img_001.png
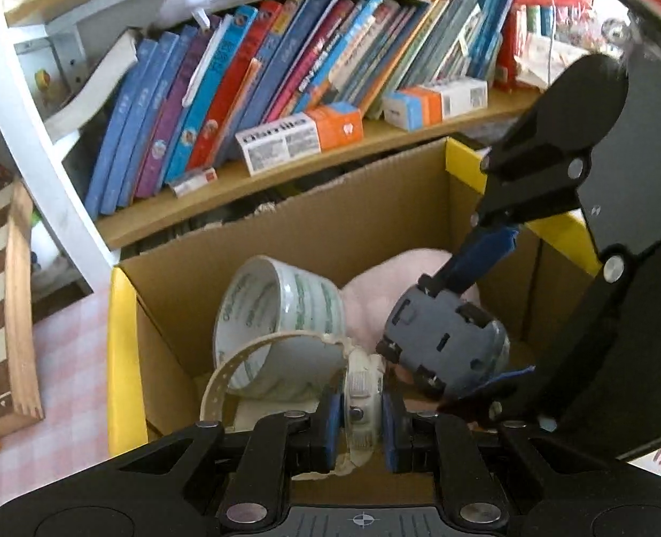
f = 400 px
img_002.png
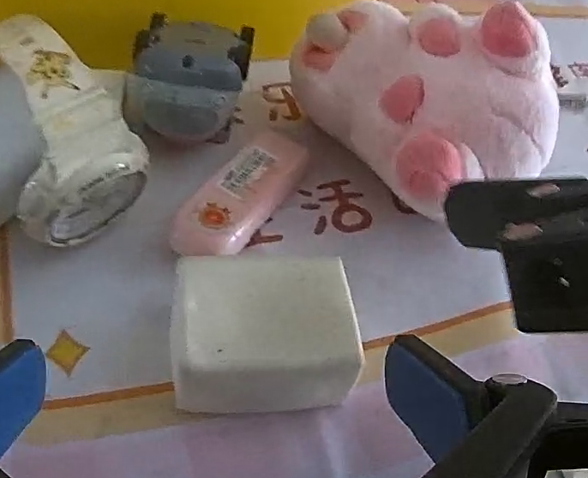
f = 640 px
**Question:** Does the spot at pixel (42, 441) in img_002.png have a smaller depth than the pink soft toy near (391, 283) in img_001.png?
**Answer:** Yes

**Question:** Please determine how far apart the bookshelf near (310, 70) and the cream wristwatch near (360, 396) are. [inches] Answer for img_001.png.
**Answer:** 17.2 inches

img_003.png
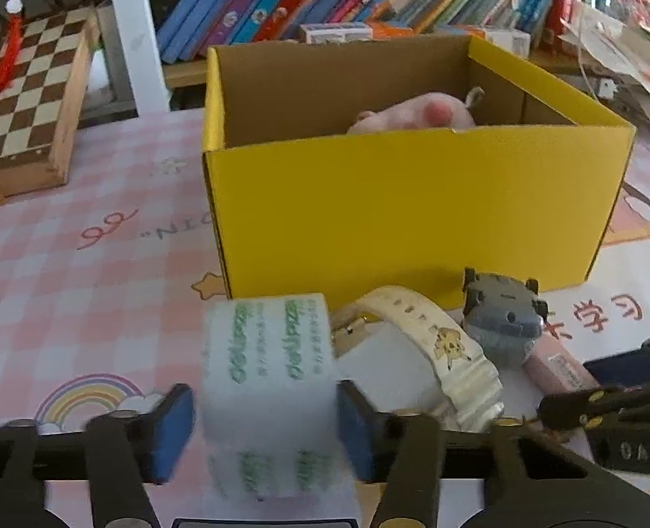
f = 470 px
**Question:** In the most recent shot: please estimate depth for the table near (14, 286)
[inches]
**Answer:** 11.8 inches

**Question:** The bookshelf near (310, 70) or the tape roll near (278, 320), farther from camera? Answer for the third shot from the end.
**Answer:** The bookshelf

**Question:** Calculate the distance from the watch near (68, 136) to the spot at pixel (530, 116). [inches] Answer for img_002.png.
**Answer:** 6.1 inches

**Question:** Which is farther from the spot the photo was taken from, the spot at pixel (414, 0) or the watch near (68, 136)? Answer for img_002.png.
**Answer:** The spot at pixel (414, 0)

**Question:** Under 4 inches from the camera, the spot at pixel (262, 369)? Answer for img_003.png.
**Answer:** No

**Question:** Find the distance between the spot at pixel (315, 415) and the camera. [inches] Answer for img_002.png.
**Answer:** 7.9 inches

